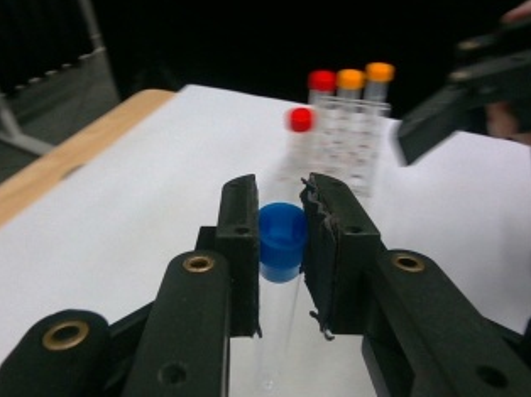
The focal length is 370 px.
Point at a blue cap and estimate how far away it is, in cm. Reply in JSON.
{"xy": [283, 220], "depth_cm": 9.6}
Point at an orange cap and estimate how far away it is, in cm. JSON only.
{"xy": [379, 71], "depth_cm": 35.2}
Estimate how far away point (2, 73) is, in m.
1.97
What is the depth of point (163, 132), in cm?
51.4
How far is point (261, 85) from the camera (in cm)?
114.7
